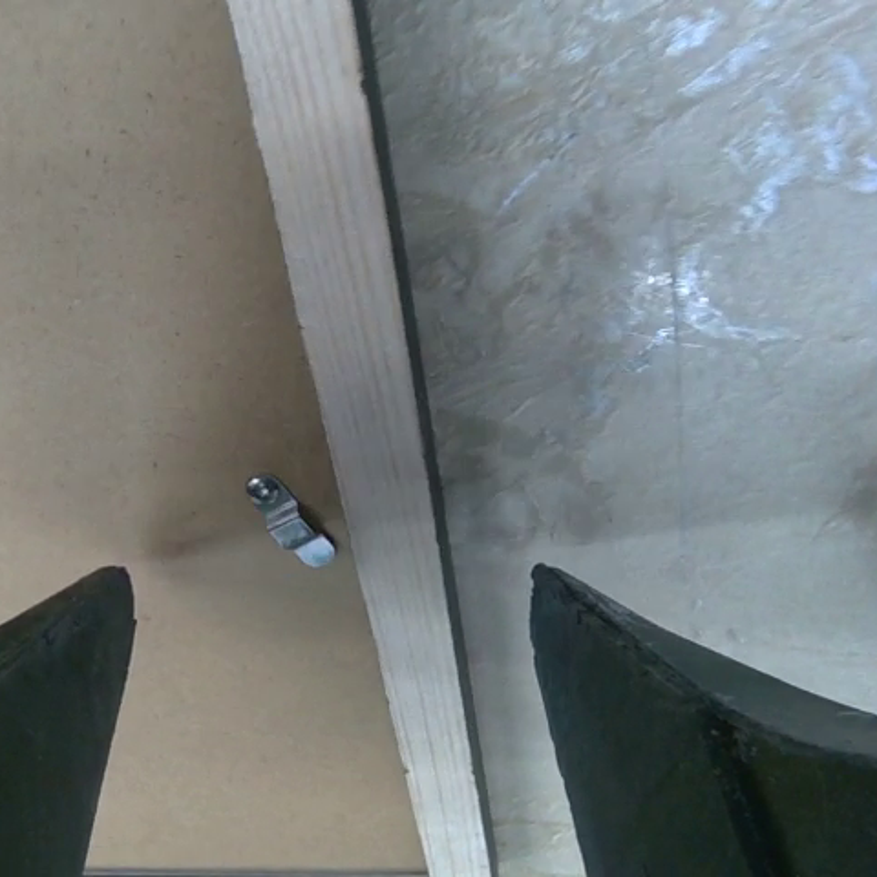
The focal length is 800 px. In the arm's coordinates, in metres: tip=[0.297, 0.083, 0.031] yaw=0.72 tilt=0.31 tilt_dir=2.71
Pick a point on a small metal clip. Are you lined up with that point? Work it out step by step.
Small metal clip: at (291, 530)
Going straight down, the gripper lands at: (343, 534)
Offset right in the picture ≈ -0.010 m
Offset up in the picture ≈ 0.001 m
Picture right, in the arm's axes = (cos(yaw), sin(yaw)) = (cos(0.72), sin(0.72)) = (0.752, 0.659)
Picture up, in the arm's axes = (-sin(yaw), cos(yaw)) = (-0.659, 0.752)
Move = offset right × picture right + offset up × picture up = -0.010 × (0.752, 0.659) + 0.001 × (-0.659, 0.752) = (-0.008, -0.006) m
New position = tip + move = (0.297, 0.083) + (-0.008, -0.006) = (0.289, 0.077) m
Distance to move = √((-0.008)² + (-0.006)²) = 0.010 m
Lined up (within 0.02 m)? 0.010 < 0.02, so yes
